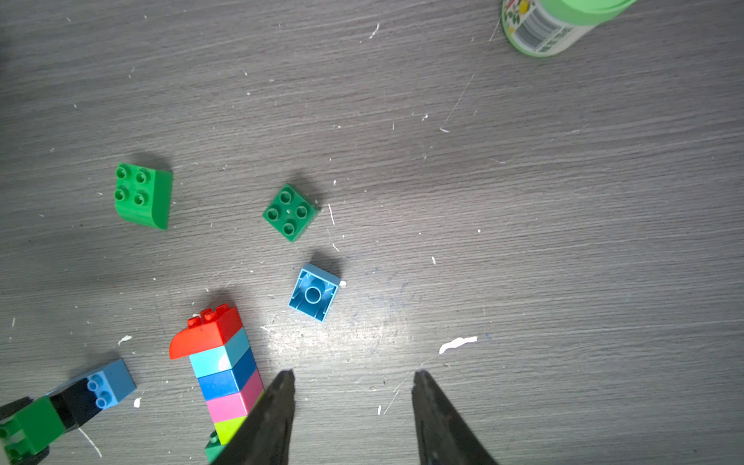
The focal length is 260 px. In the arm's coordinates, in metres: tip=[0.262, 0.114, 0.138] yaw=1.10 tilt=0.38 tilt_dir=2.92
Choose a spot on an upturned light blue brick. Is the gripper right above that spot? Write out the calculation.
Upturned light blue brick: pixel (313, 292)
Where the gripper would land: (375, 281)
Error right in the picture ≈ -0.049 m
Error up in the picture ≈ -0.005 m
Picture right, in the arm's axes = (cos(yaw), sin(yaw)) = (cos(1.10), sin(1.10)) = (0.454, 0.891)
Picture up, in the arm's axes = (-sin(yaw), cos(yaw)) = (-0.891, 0.454)
Move = error right × picture right + error up × picture up = -0.049 × (0.454, 0.891) + (-0.005) × (-0.891, 0.454) = (-0.018, -0.046) m
New position = tip + move = (0.262, 0.114) + (-0.018, -0.046) = (0.244, 0.068) m
Length of the move = √((-0.018)² + (-0.046)²) = 0.049 m
Lined up (within 0.02 m)? 0.049 ≥ 0.02, so no
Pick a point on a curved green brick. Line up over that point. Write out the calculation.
Curved green brick: pixel (141, 197)
Where the gripper would land: (375, 281)
Error right in the picture ≈ -0.183 m
Error up in the picture ≈ 0.066 m
Picture right, in the arm's axes = (cos(yaw), sin(yaw)) = (cos(1.10), sin(1.10)) = (0.454, 0.891)
Picture up, in the arm's axes = (-sin(yaw), cos(yaw)) = (-0.891, 0.454)
Move = error right × picture right + error up × picture up = -0.183 × (0.454, 0.891) + 0.066 × (-0.891, 0.454) = (-0.142, -0.133) m
New position = tip + move = (0.262, 0.114) + (-0.142, -0.133) = (0.120, -0.019) m
Length of the move = √((-0.142)² + (-0.133)²) = 0.195 m
Lined up already (within 0.02 m)? 0.195 ≥ 0.02, so no
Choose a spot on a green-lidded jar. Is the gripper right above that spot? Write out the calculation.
Green-lidded jar: pixel (555, 24)
Where the gripper would land: (375, 281)
Error right in the picture ≈ 0.111 m
Error up in the picture ≈ 0.166 m
Picture right, in the arm's axes = (cos(yaw), sin(yaw)) = (cos(1.10), sin(1.10)) = (0.454, 0.891)
Picture up, in the arm's axes = (-sin(yaw), cos(yaw)) = (-0.891, 0.454)
Move = error right × picture right + error up × picture up = 0.111 × (0.454, 0.891) + 0.166 × (-0.891, 0.454) = (-0.098, 0.174) m
New position = tip + move = (0.262, 0.114) + (-0.098, 0.174) = (0.164, 0.288) m
Length of the move = √((-0.098)² + 0.174²) = 0.200 m
Lined up (within 0.02 m)? 0.200 ≥ 0.02, so no
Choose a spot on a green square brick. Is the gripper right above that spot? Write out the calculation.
Green square brick: pixel (291, 212)
Where the gripper would land: (375, 281)
Error right in the picture ≈ -0.065 m
Error up in the picture ≈ 0.055 m
Picture right, in the arm's axes = (cos(yaw), sin(yaw)) = (cos(1.10), sin(1.10)) = (0.454, 0.891)
Picture up, in the arm's axes = (-sin(yaw), cos(yaw)) = (-0.891, 0.454)
Move = error right × picture right + error up × picture up = -0.065 × (0.454, 0.891) + 0.055 × (-0.891, 0.454) = (-0.079, -0.033) m
New position = tip + move = (0.262, 0.114) + (-0.079, -0.033) = (0.183, 0.081) m
Length of the move = √((-0.079)² + (-0.033)²) = 0.086 m
Lined up (within 0.02 m)? 0.086 ≥ 0.02, so no
